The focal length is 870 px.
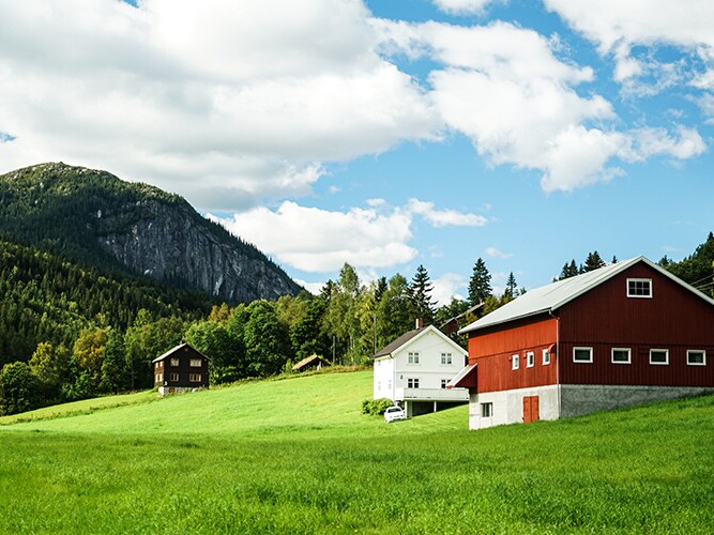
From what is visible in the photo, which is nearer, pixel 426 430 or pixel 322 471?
pixel 322 471

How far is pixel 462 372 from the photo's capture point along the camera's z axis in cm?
6499

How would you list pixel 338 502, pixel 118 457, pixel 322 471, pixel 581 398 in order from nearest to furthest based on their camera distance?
pixel 338 502 < pixel 322 471 < pixel 118 457 < pixel 581 398

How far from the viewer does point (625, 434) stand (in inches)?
1430

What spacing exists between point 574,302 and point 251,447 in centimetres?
2421

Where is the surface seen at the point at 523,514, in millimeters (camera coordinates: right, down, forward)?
(3194, 4719, 16650)

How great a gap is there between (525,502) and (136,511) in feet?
25.5

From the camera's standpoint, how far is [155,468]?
25605mm

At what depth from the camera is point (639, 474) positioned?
24204mm

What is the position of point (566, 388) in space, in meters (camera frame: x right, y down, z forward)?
(12.54, 7.26, 52.04)

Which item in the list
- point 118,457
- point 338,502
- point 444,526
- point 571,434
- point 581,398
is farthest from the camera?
point 581,398

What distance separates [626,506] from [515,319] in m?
41.0

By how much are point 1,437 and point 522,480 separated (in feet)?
123

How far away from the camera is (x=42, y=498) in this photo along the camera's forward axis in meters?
19.2

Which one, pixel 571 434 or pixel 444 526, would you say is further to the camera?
pixel 571 434

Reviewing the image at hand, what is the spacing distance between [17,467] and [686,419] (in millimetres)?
28514

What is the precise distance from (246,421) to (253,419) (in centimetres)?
72

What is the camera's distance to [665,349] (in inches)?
2109

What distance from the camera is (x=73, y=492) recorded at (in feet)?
67.0

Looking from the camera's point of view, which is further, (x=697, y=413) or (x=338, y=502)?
(x=697, y=413)

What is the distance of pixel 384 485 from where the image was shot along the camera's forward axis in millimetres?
21171

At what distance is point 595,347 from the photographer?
5322cm

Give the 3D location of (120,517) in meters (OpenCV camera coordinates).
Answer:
(-4.45, 4.70, 16.38)
